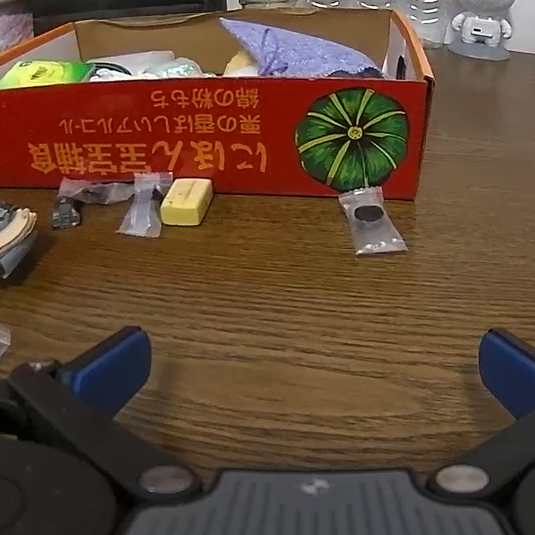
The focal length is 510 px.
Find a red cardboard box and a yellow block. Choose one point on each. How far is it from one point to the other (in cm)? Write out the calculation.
Red cardboard box: pixel (252, 135), depth ≈ 26.6 cm
Yellow block: pixel (188, 199), depth ≈ 26.2 cm
Offset in the image plane ≈ 4.8 cm
Depth offset = 26.6 - 26.2 = 0.4 cm
Straight-line distance = sqrt(offset in the image plane^2 + depth offset^2) = sqrt(4.8^2 + 0.4^2) = 4.8 cm
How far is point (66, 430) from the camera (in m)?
0.064
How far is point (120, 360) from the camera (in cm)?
11.2
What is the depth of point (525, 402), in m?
0.105
